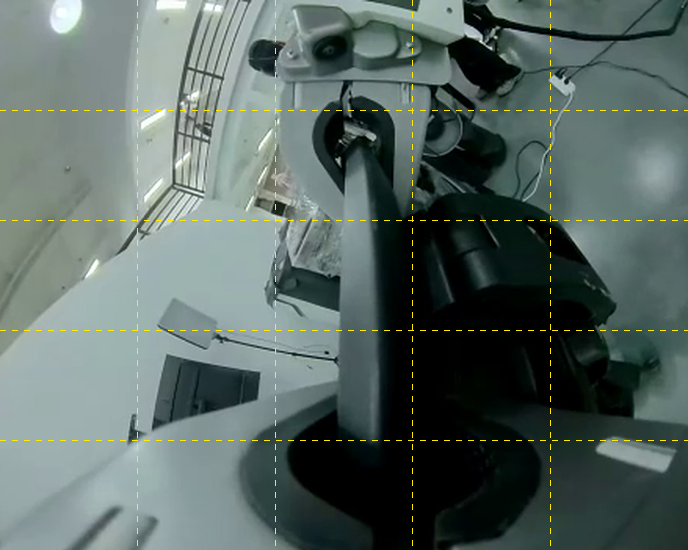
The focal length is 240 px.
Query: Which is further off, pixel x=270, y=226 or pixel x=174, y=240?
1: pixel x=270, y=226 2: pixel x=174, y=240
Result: 1
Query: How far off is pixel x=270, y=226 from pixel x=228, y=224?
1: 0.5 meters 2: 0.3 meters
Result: 1
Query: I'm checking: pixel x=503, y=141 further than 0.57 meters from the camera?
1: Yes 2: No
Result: 1
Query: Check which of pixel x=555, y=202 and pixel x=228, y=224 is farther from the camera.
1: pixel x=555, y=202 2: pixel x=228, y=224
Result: 2
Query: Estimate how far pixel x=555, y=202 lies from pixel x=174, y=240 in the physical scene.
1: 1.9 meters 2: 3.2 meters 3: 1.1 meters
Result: 2
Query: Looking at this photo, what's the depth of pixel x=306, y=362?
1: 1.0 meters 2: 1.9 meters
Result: 2
